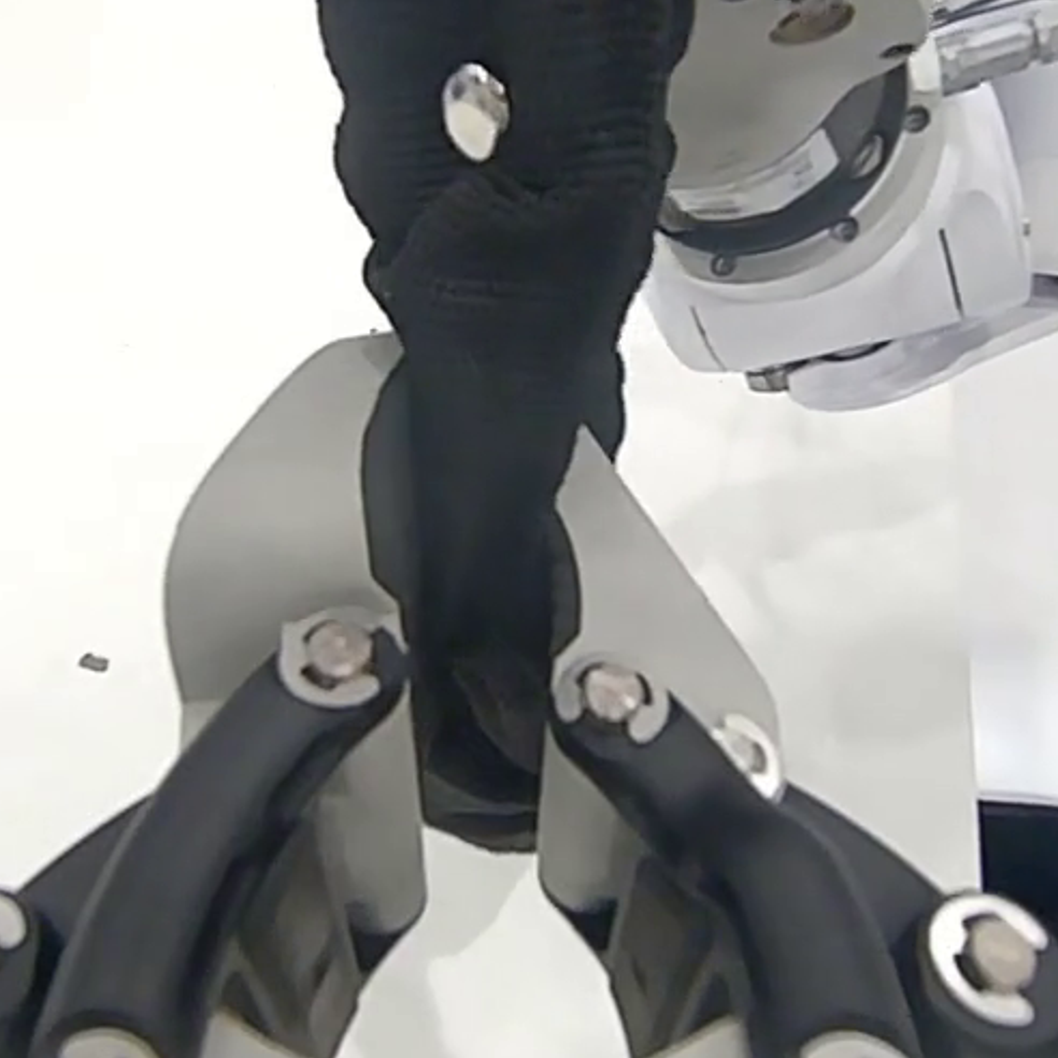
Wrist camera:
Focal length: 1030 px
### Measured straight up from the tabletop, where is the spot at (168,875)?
Around 244 millimetres

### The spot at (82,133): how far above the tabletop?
Around 0 millimetres

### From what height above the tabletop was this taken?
Around 323 millimetres

